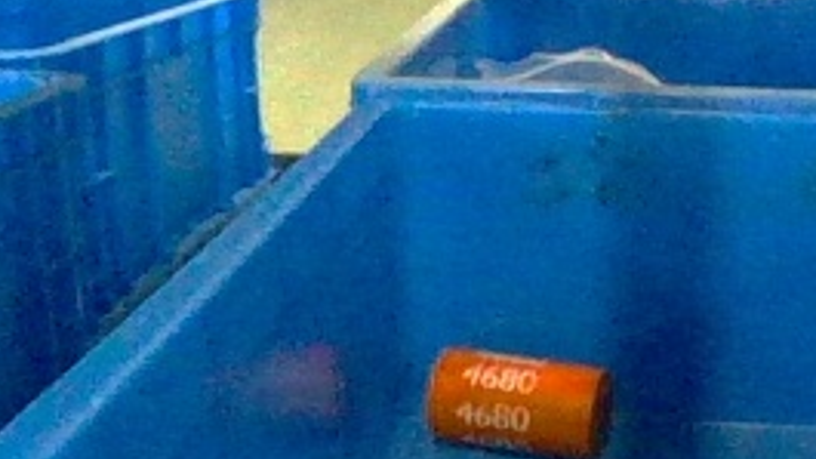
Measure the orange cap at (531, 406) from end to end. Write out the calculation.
Physical span ≈ 8.3 cm
Endpoints: (430, 392), (607, 418)
Span in the image = √((607 − 430)² + (418 − 392)²) = 179 px
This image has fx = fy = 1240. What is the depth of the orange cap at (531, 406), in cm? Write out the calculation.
Distance from the camera = focal length × physical span ÷ span in the image = 1240 × 8.3 ÷ 179 = 57.5 cm
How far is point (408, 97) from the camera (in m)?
0.580
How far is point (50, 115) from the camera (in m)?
0.576
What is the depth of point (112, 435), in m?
0.260
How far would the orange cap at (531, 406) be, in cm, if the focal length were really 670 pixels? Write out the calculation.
Distance from the camera = focal length × physical span ÷ span in the image = 670 × 8.3 ÷ 179 = 31.1 cm
